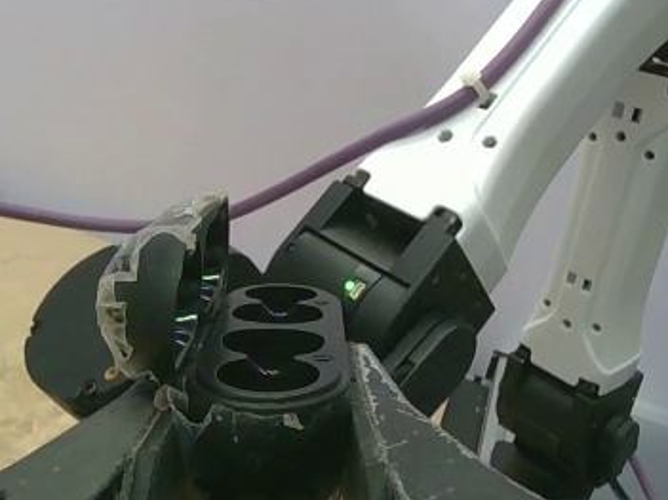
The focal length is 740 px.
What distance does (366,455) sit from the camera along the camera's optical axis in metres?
0.089

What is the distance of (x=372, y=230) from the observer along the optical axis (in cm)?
29.3

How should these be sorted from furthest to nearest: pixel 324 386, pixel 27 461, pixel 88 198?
pixel 88 198
pixel 324 386
pixel 27 461

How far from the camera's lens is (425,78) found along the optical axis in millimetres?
775

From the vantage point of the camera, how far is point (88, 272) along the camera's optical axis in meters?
0.229

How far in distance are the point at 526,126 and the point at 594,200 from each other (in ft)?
0.505

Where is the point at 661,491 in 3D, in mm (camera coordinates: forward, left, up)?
(650, -284, -209)

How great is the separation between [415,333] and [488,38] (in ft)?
0.448

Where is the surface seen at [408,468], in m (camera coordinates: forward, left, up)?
(0.084, -0.008, -0.025)

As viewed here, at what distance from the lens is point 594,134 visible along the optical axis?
424 mm

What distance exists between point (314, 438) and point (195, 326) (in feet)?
0.085

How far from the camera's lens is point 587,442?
1.548 ft

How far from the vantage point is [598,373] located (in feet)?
1.496

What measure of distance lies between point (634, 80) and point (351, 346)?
319 millimetres

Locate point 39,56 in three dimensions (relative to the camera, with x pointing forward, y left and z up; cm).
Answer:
(90.6, 36.7, 24.2)

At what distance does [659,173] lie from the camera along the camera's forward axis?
0.405 metres

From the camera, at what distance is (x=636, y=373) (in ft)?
1.596

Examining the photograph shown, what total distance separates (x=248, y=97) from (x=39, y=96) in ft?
0.943

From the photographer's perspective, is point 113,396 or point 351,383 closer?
point 351,383

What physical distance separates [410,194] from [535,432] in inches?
10.66

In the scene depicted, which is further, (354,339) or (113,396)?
(354,339)

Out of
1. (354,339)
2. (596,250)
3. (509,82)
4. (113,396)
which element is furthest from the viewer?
(596,250)

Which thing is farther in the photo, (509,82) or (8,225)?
(8,225)
